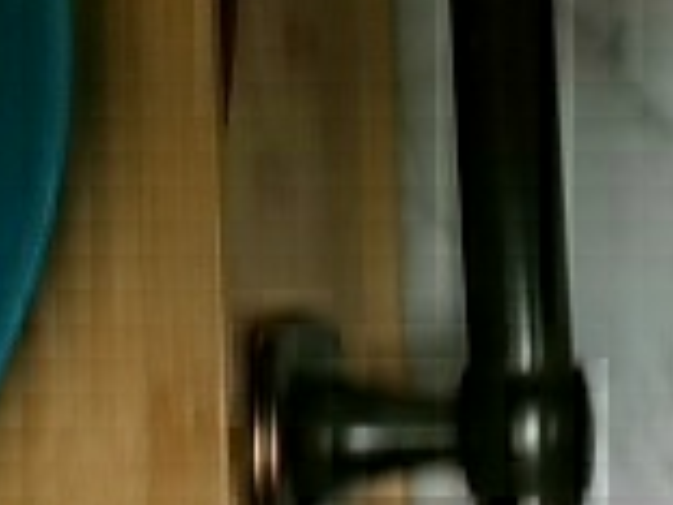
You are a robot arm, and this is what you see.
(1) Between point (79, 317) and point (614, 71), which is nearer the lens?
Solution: point (79, 317)
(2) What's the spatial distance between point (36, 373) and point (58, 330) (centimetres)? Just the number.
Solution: 0.9
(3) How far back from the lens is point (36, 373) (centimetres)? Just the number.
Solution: 24.6
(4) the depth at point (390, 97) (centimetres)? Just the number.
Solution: 35.4
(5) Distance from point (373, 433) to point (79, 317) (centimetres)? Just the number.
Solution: 6.3
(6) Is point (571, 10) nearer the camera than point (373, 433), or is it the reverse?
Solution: point (373, 433)
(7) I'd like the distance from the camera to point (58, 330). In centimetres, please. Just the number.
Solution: 24.4
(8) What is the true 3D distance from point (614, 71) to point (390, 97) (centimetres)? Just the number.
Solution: 6.0
